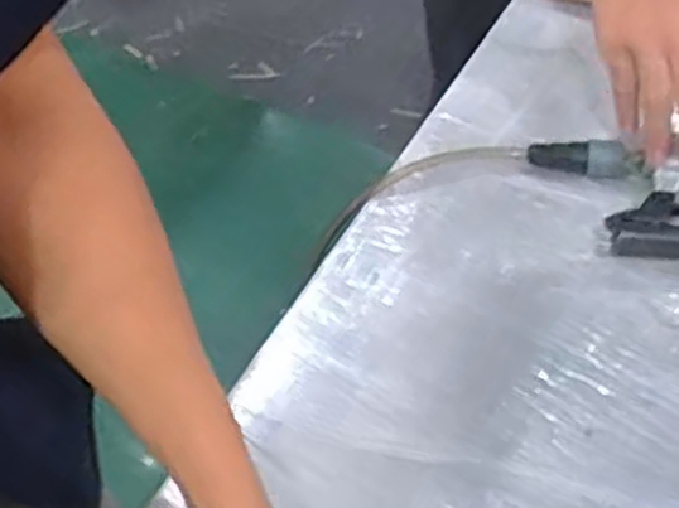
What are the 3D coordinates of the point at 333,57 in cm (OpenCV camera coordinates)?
(-1.3, -42.2, 192.7)

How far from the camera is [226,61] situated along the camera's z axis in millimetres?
1937

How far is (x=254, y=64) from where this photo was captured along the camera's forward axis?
1914mm

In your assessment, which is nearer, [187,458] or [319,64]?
[187,458]

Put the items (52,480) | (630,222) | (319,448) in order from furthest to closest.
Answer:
(630,222)
(319,448)
(52,480)

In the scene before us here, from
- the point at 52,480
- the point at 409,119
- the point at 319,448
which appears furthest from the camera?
the point at 409,119

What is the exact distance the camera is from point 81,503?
48.4 centimetres

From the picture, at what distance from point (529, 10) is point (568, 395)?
1.256 feet

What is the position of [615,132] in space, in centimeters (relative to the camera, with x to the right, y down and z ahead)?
(21.3, -9.5, 71.9)

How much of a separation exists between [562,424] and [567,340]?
0.06 m

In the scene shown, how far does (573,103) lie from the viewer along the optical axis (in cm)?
76.0

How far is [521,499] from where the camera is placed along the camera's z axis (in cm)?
58.1

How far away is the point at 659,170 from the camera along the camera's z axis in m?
0.69

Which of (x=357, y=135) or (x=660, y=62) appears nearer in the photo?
(x=660, y=62)

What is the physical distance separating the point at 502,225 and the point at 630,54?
0.15m

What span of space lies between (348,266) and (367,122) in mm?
1114

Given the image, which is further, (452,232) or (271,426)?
(452,232)

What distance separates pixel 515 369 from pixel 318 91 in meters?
1.31

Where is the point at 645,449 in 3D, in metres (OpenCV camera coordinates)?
(0.190, 0.121, 0.592)

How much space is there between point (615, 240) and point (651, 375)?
0.11 metres

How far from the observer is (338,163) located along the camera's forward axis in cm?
169.8

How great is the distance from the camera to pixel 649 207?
682 mm

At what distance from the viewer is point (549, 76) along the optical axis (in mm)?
796
